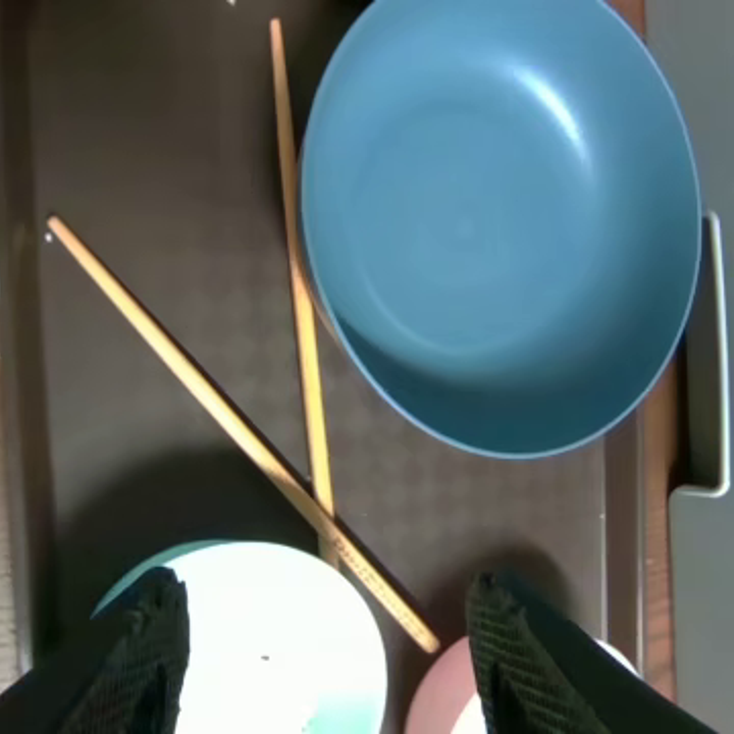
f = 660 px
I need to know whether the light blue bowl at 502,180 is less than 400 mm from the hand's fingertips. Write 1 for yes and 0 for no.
1

